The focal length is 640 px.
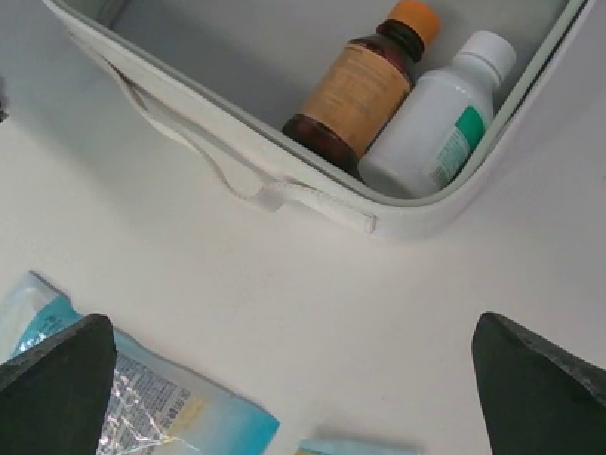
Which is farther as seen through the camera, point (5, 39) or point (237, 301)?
point (5, 39)

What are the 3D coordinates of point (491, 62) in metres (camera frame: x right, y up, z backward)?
(0.100, 0.087, -0.341)

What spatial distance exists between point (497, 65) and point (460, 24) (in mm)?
55

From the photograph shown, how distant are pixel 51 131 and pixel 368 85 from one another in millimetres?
199

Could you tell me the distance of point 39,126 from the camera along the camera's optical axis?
0.395 metres

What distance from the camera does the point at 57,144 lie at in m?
0.392

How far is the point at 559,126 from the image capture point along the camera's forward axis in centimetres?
37.0

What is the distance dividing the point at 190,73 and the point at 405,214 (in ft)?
0.580

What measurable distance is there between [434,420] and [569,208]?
0.141m

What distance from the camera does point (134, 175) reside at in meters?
0.384

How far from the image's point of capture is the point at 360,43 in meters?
0.343

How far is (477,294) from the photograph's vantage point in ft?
1.159

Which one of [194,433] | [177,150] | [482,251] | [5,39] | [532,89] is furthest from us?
[5,39]

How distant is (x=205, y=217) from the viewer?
375 mm

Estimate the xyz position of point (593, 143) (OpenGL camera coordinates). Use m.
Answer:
(0.167, 0.048, -0.367)

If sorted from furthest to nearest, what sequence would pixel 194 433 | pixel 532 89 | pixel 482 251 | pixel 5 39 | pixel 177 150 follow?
1. pixel 5 39
2. pixel 177 150
3. pixel 482 251
4. pixel 194 433
5. pixel 532 89

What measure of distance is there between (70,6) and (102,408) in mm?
245

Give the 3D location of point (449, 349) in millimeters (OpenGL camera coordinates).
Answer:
(80, -67, -348)

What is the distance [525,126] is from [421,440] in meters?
0.188

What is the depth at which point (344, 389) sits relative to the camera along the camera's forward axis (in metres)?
0.347

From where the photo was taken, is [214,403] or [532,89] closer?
[532,89]

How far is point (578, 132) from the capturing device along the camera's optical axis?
1.210 feet

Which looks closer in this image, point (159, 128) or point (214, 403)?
point (214, 403)
